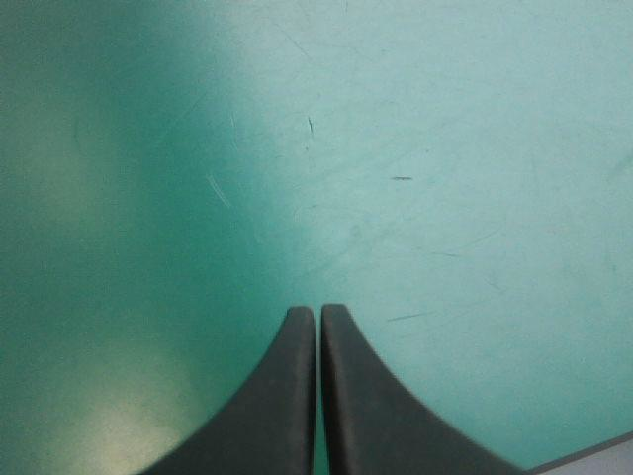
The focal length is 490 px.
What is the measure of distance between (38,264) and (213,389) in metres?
0.097

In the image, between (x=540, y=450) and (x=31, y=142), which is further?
(x=31, y=142)

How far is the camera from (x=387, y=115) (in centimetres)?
23.1

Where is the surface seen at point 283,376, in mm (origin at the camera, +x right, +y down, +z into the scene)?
(-5, 28, 84)

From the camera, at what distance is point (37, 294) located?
8.49 inches

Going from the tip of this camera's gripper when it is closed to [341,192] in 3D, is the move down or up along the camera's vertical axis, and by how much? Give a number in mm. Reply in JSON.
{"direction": "up", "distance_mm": 41}

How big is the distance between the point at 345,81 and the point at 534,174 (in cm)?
9.6

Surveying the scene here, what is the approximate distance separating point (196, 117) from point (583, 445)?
214 mm

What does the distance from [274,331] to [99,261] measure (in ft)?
0.276

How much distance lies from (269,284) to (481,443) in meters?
0.104

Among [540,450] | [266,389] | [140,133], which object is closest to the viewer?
[266,389]

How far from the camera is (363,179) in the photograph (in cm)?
22.2

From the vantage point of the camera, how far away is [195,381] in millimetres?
202

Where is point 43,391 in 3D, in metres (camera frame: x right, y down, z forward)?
(-0.111, 0.074, 0.204)

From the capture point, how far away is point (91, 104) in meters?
0.242

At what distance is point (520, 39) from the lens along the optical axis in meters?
0.238

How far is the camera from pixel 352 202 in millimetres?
220

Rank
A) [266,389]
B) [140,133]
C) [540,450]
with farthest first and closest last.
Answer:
[140,133]
[540,450]
[266,389]

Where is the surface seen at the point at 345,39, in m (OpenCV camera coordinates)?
(0.016, -0.087, 0.244)

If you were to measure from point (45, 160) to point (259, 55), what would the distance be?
114mm

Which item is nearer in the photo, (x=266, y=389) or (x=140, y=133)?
(x=266, y=389)

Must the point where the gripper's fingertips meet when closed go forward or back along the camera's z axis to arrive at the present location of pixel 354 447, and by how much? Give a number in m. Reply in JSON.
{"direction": "back", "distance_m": 0.057}

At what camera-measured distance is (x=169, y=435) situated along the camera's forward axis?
7.75 inches

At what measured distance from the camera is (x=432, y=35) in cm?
24.1

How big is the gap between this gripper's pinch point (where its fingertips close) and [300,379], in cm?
3.7

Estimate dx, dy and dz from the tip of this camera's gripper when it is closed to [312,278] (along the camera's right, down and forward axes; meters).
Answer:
(-0.002, -0.003, 0.091)

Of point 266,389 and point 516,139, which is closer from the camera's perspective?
point 266,389
